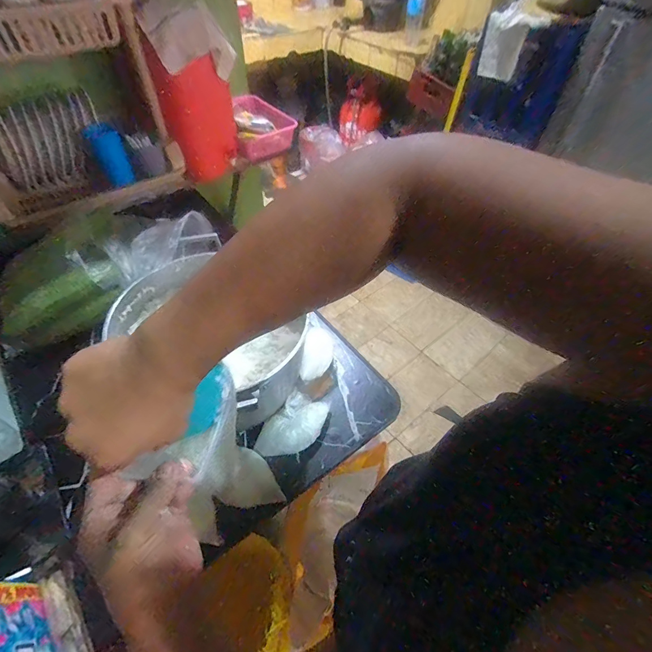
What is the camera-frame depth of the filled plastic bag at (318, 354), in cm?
71.7
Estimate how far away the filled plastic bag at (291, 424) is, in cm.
61.8
